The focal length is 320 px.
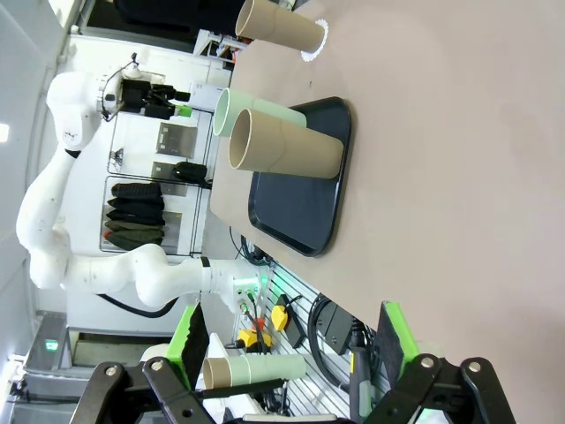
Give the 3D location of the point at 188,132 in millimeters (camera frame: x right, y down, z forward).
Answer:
(-1278, -1184, 4029)

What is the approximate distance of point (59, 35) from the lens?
277.0cm

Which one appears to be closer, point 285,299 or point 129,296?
point 285,299

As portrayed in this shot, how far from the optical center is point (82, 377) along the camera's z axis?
9.592ft

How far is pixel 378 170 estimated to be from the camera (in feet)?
1.342

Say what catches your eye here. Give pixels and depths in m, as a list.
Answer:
- white scalloped coaster [310, 56]: 0.593 m
- tray [305, 203]: 0.561 m

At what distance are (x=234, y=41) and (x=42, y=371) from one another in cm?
412.1

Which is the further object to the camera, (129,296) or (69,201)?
(129,296)

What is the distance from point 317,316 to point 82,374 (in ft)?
12.437

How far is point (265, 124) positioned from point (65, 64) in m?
4.350

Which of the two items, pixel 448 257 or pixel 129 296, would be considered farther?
pixel 129 296

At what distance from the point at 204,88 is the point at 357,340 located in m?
3.875

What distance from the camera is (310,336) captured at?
73.3 cm

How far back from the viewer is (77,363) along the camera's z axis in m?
3.472

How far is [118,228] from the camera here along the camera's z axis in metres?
3.644

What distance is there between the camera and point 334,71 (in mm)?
515

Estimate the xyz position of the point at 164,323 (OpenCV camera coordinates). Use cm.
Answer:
(-177.5, 152.1, 435.7)

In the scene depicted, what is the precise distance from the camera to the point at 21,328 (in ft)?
9.699
